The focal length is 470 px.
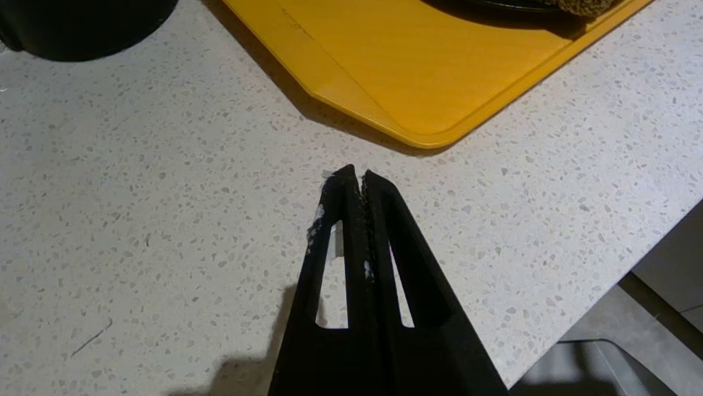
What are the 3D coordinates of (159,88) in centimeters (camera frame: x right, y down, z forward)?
(-13.1, -7.4, 30.9)

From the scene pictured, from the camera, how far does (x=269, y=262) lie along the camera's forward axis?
260 millimetres

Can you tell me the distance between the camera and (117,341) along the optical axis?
0.784ft

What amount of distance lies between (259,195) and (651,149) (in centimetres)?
24.2

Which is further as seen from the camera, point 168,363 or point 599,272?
point 599,272

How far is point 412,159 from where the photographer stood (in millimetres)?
293

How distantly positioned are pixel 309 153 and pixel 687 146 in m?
0.232

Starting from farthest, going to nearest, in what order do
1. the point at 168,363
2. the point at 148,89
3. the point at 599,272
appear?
the point at 148,89
the point at 599,272
the point at 168,363

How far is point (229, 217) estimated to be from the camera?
0.891 ft

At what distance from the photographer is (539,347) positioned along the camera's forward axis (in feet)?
0.814

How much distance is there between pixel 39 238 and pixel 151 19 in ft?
0.550

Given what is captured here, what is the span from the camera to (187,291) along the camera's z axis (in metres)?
0.252

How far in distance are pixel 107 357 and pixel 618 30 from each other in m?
0.387

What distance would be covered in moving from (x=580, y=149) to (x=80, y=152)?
314 millimetres

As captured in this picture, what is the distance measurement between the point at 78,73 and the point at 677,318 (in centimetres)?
120.5

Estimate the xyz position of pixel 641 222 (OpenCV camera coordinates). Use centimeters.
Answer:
(16.6, 1.4, 28.2)

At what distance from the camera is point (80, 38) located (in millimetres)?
301

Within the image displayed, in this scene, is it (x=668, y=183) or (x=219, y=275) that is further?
(x=668, y=183)

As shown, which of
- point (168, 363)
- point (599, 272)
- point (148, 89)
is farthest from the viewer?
point (148, 89)

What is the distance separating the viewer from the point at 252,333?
9.58 inches

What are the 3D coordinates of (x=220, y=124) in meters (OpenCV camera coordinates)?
(-0.085, -0.048, 0.299)

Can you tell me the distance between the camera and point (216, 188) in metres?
0.279
